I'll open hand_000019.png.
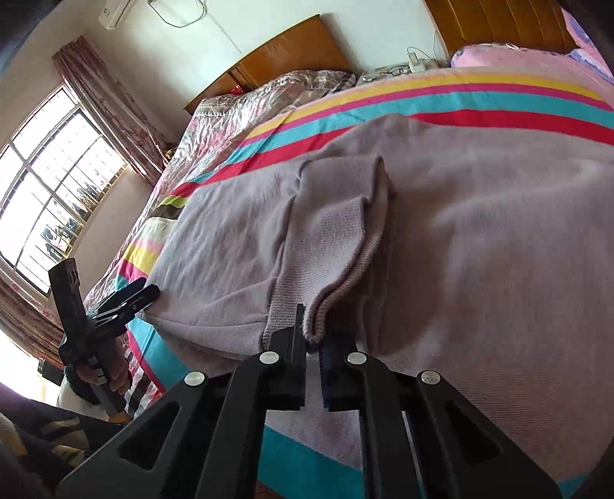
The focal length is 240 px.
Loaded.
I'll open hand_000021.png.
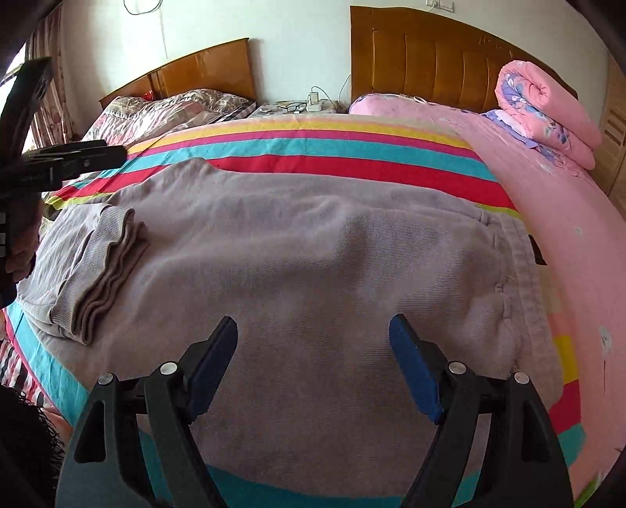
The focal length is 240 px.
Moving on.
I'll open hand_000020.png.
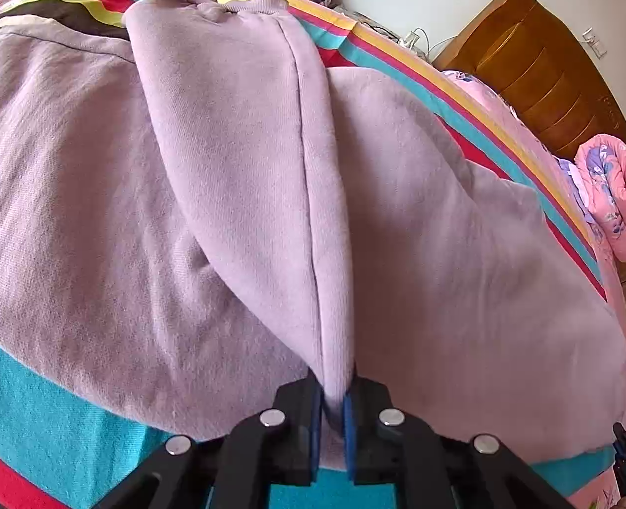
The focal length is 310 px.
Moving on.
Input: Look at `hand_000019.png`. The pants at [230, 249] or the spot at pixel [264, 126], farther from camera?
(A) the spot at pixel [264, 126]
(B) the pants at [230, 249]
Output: A
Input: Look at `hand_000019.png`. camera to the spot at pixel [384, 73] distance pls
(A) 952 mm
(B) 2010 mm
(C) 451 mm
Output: A
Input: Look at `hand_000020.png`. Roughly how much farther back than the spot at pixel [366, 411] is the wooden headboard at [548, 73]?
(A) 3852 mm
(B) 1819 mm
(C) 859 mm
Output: C
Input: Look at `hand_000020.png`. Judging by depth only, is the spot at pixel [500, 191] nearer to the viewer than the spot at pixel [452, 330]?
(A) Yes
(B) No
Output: B
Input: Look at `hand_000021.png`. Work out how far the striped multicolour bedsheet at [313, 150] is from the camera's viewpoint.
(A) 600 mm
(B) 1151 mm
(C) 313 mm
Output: C
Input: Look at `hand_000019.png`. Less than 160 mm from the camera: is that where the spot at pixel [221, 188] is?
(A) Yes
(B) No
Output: B
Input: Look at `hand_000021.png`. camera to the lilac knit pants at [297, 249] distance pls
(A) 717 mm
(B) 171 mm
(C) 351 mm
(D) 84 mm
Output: B
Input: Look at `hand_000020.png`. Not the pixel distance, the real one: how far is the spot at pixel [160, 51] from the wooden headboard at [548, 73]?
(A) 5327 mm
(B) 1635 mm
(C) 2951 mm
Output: B
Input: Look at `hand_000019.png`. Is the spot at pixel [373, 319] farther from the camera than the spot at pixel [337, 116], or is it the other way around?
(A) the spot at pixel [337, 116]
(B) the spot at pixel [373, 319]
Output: A
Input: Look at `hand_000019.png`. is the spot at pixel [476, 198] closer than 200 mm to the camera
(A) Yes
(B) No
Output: A
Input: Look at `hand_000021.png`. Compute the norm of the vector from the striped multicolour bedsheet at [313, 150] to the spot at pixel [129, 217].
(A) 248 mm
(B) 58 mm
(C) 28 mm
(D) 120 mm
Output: A
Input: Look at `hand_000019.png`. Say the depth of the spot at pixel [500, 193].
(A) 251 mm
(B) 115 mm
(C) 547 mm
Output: B
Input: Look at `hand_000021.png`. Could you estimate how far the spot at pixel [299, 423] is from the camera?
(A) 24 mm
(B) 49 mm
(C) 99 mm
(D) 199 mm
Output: C
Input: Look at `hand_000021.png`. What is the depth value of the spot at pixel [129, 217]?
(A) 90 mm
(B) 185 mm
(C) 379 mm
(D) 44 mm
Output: B
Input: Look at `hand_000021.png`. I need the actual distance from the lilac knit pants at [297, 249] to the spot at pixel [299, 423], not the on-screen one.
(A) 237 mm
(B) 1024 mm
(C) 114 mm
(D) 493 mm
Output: C
